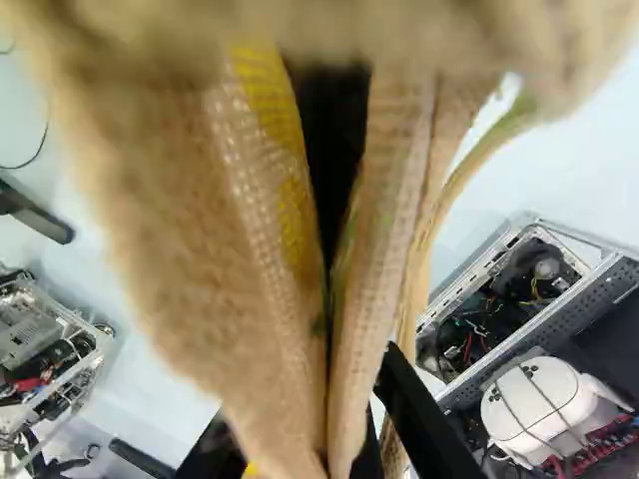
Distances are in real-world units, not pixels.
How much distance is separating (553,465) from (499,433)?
76 mm

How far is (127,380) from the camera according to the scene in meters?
1.06

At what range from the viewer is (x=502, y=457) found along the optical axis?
0.38 meters

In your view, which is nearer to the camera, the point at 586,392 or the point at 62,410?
the point at 586,392

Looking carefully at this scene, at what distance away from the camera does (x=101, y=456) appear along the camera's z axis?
129.6cm

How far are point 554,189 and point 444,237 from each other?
11.86 inches

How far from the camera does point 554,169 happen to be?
24.16 inches

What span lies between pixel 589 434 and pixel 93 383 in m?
1.58

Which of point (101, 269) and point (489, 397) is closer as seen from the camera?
point (489, 397)

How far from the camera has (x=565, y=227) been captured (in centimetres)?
49.6

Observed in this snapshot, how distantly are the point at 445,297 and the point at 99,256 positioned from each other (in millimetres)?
1167

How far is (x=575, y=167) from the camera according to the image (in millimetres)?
606

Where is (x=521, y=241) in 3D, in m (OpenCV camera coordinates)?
(0.486, -0.018, 0.600)

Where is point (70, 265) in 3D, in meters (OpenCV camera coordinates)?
(-0.963, 0.062, 0.863)

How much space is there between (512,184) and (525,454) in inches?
23.59

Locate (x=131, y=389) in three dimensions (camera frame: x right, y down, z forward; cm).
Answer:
(-91.4, 64.8, 107.9)

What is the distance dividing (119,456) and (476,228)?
2085 mm

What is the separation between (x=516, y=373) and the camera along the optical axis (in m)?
0.40

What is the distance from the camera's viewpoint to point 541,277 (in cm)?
57.3

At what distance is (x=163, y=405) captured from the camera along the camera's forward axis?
109.5cm

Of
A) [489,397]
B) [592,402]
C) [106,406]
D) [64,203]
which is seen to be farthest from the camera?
[106,406]

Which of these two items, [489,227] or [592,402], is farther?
[489,227]

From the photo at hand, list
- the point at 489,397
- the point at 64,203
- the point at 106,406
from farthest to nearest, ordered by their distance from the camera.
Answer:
the point at 106,406, the point at 64,203, the point at 489,397
